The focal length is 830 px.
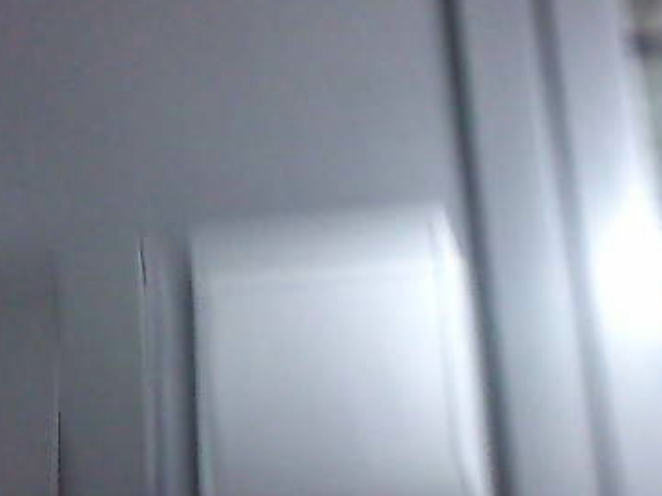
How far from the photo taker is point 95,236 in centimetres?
31.1

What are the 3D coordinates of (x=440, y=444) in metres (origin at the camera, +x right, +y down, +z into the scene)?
(0.037, 0.066, 0.275)

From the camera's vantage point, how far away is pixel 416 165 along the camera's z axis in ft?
1.00

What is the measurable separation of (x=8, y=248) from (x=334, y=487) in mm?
151

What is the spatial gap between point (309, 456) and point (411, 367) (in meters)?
0.05

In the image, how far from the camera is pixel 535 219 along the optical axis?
0.955 ft

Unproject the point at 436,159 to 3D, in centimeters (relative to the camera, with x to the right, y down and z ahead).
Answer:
(3.9, -3.2, 30.4)

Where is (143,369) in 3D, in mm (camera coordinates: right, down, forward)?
(-67, 43, 295)

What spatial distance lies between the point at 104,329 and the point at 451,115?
14.9cm

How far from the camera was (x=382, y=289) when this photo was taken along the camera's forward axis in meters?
0.29

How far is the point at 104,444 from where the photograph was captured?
0.29m

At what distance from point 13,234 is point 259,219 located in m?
0.09

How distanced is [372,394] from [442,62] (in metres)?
0.13

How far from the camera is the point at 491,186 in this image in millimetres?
297

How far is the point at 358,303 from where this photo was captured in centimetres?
29.0

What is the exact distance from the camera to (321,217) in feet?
0.99

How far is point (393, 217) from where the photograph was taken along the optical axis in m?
0.30
